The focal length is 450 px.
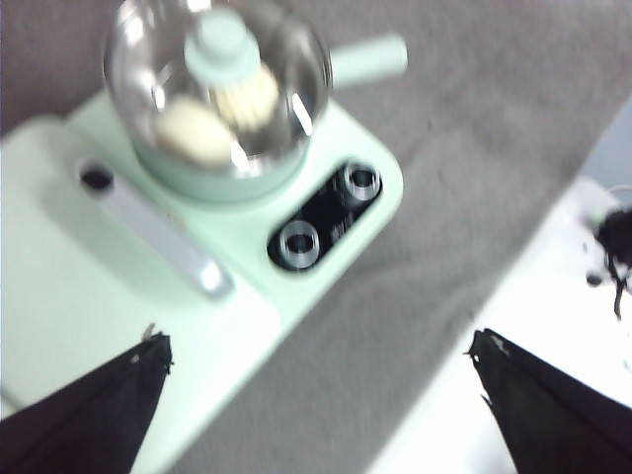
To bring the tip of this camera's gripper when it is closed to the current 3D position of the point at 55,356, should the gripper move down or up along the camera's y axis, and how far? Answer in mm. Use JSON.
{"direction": "down", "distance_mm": 52}

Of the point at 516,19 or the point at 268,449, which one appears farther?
the point at 516,19

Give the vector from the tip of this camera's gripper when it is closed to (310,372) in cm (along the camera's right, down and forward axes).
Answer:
(-1.3, 9.7, 29.7)

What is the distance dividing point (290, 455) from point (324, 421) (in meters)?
0.041

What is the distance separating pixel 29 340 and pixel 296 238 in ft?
0.665

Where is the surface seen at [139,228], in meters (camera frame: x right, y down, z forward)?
(-0.122, -0.006, 0.298)

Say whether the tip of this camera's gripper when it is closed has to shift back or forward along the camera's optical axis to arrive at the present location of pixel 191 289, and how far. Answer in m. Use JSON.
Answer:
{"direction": "forward", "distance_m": 0.206}

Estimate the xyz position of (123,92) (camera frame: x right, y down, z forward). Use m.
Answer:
(-0.137, -0.100, 0.310)

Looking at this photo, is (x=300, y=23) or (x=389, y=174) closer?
(x=300, y=23)

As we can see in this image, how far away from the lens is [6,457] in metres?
0.070

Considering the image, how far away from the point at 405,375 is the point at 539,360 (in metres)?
0.352

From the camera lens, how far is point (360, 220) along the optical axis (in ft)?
1.327

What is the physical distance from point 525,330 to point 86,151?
1.448 feet

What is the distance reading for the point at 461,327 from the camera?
459mm

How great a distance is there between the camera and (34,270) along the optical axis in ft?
1.036

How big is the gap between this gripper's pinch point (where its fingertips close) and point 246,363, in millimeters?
221

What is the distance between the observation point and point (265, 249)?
381mm

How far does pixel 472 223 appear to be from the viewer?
49.1cm

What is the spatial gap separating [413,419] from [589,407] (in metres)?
0.375

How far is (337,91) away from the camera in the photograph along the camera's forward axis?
499 mm

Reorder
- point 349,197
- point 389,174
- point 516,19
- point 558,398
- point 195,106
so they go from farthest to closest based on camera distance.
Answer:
point 516,19 > point 389,174 > point 349,197 > point 195,106 > point 558,398

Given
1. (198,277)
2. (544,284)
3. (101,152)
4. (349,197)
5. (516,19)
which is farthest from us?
(516,19)

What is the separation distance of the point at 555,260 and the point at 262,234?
1.080 ft

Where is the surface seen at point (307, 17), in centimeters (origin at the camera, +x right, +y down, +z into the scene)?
(-1.8, -25.1, 51.3)

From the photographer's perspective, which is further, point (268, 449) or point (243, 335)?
point (268, 449)

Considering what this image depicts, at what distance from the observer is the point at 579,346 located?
47.5 cm

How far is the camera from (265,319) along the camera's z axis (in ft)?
1.099
